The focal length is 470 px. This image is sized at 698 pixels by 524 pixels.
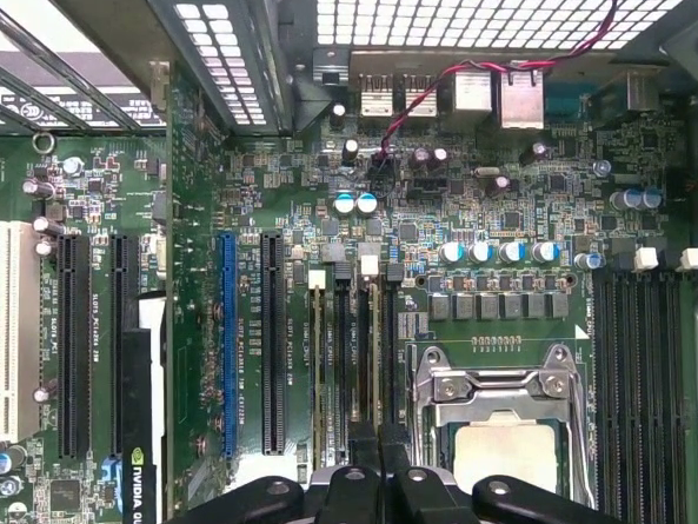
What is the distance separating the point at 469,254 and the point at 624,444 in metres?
0.108

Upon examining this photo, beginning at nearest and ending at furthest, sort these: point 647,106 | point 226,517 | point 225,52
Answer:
point 226,517 → point 225,52 → point 647,106

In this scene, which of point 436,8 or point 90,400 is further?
point 90,400

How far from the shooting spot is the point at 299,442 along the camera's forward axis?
0.195 meters

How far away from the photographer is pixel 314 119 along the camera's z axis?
202 millimetres

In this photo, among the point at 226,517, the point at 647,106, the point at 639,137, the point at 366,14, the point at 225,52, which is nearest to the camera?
the point at 226,517

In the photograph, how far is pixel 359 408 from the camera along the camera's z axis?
0.640ft

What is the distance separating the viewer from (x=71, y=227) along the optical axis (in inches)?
7.66

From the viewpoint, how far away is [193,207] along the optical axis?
14.5cm

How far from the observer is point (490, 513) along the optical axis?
93mm

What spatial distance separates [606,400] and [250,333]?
0.156m

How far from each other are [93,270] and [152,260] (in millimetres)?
25

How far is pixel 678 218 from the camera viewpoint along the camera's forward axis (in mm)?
209

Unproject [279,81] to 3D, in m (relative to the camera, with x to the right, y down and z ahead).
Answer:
(-0.023, -0.059, 0.151)

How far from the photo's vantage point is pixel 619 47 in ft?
0.556

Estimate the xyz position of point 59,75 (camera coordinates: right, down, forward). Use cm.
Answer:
(-9.0, -5.8, 14.3)

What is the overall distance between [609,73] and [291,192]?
13.7cm

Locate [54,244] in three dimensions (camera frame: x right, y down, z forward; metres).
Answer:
(-0.119, -0.007, 0.187)

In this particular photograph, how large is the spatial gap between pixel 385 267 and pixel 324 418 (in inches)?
2.70

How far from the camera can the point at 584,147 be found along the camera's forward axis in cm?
20.8

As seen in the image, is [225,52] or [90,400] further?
[90,400]

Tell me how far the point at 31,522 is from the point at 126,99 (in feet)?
0.573
